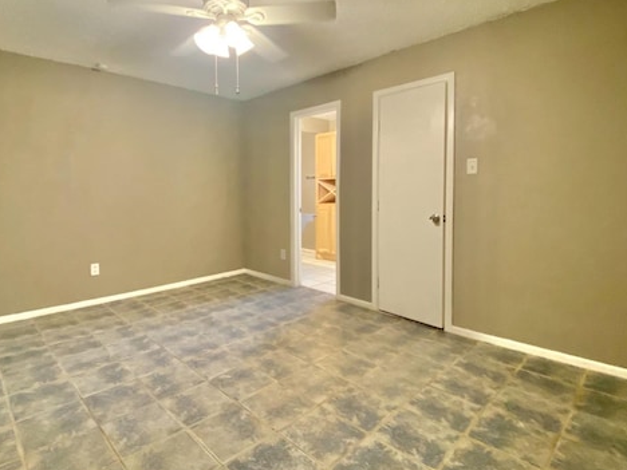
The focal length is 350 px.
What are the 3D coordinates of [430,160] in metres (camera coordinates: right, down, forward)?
(0.97, -0.66, 3.07)

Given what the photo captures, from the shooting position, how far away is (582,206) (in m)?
2.50

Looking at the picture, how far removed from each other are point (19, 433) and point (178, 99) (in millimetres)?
3485

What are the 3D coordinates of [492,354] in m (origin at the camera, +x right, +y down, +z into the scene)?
(1.25, 0.83, 2.77)

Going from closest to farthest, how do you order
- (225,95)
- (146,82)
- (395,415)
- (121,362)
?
(395,415) → (121,362) → (146,82) → (225,95)

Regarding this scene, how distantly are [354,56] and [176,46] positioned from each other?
1.62 meters

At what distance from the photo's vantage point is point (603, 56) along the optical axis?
2331mm

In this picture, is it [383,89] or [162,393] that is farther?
[383,89]

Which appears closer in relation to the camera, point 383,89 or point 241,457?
point 241,457

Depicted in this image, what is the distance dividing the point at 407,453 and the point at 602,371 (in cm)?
163

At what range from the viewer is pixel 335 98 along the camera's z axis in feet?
11.9

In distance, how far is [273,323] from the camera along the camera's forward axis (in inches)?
124

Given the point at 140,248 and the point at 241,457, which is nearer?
the point at 241,457

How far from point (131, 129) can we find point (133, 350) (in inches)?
93.5

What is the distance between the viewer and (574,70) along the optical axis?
7.95 ft

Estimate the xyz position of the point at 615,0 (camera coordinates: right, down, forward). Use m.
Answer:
(1.83, -1.45, 2.26)

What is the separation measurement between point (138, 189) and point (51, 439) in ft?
8.75

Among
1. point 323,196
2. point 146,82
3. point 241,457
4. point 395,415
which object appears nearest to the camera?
point 241,457

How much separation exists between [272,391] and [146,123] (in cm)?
316

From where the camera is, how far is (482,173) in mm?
2839

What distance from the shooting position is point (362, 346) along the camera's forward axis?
280 cm

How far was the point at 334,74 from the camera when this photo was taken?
359 centimetres

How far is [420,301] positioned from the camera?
328 centimetres
